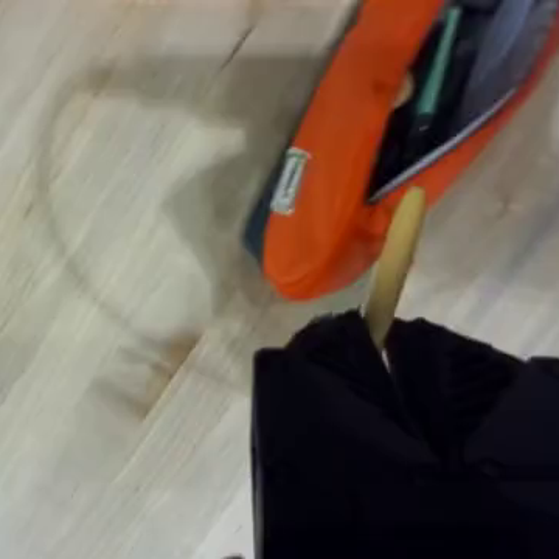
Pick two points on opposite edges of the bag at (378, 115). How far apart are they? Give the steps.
Physical size ≈ 9.2 cm
Opposite edges: (322, 78), (460, 170)
Size in the image = sqrt((460 - 322)^2 + (170 - 78)^2) = 166 px
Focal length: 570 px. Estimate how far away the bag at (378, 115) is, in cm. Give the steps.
Depth = focal length * physical size / size in the image = 570 * 9.2 / 166 = 31.6 cm
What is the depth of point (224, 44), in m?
0.36
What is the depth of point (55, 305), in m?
0.39
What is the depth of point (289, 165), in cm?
33.8
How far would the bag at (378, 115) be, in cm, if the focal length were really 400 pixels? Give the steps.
Depth = focal length * physical size / size in the image = 400 * 9.2 / 166 = 22.2 cm
